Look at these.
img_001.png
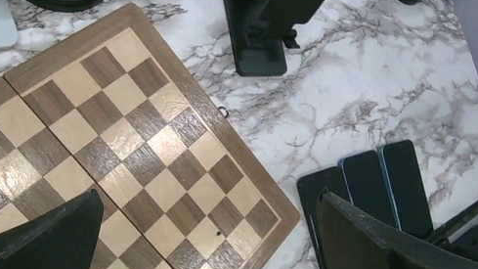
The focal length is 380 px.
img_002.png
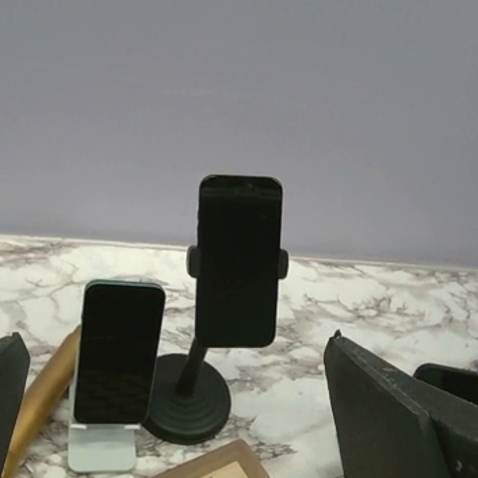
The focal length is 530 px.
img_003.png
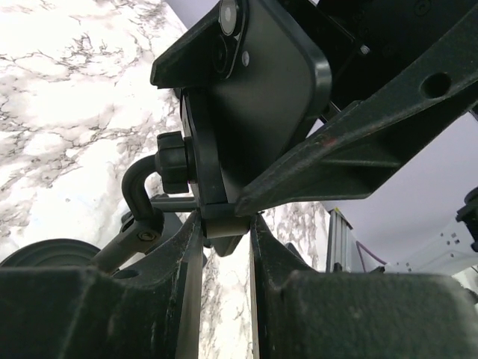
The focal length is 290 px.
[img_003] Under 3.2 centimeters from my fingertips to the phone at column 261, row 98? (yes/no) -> no
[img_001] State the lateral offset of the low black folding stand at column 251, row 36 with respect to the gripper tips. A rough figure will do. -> right: 4 centimeters
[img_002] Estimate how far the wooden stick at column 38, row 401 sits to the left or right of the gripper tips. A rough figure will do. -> left: 15 centimeters
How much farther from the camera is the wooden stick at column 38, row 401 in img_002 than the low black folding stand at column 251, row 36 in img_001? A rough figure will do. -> 9 centimeters
